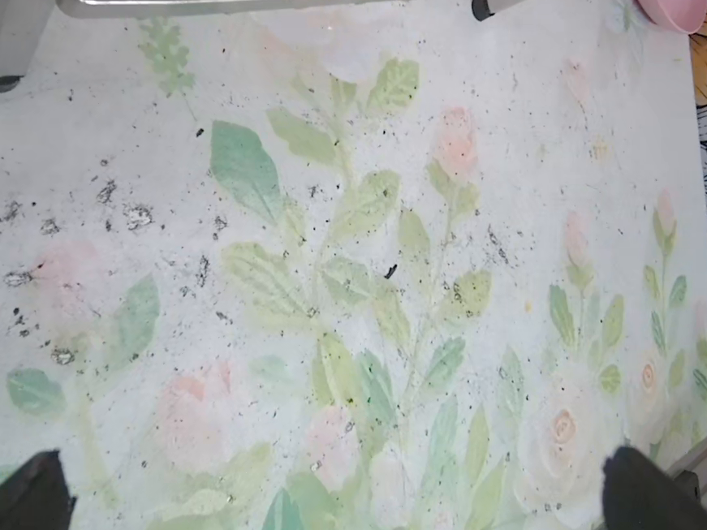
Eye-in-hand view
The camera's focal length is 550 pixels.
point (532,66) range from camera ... 0.418 m
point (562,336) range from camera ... 0.440 m
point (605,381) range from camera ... 0.481 m
